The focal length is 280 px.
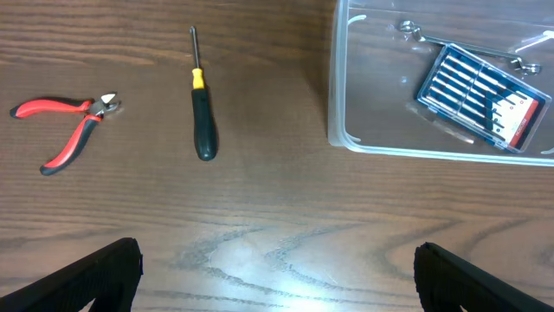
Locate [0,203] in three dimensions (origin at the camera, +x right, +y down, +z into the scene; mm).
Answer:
(-302, 51, 302)

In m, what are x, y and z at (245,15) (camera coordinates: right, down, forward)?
(-0.038, -0.161, 0.319)

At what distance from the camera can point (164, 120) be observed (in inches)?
12.28

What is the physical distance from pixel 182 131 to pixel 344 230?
212 mm

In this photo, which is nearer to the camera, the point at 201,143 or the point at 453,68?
the point at 201,143

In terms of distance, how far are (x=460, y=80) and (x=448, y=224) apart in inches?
6.58

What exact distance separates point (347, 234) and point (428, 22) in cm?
26.4

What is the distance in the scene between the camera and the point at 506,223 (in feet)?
1.055

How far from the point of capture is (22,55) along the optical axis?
0.309m

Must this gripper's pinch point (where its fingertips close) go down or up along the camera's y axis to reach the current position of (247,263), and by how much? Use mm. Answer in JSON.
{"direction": "down", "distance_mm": 84}

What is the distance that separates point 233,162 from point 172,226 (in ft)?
0.317

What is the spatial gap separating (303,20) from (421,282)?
304 millimetres

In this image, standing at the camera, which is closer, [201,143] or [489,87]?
[201,143]

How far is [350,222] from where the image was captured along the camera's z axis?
315 millimetres

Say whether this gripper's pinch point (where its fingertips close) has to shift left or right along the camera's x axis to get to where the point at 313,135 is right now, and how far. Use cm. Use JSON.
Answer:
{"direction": "right", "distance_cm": 4.0}

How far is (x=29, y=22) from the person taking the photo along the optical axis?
1.019 feet

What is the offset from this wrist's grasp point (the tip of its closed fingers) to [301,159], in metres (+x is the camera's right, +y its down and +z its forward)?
(0.027, -0.030, 0.221)

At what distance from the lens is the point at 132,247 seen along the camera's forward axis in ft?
0.302

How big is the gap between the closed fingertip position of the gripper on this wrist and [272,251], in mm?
227

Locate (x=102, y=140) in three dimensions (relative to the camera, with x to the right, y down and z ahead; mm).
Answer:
(-195, -17, 309)

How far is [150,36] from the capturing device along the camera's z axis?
315mm

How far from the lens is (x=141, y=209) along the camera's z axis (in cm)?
30.7

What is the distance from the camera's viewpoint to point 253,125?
0.315m

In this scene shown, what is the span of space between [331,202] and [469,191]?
0.161m
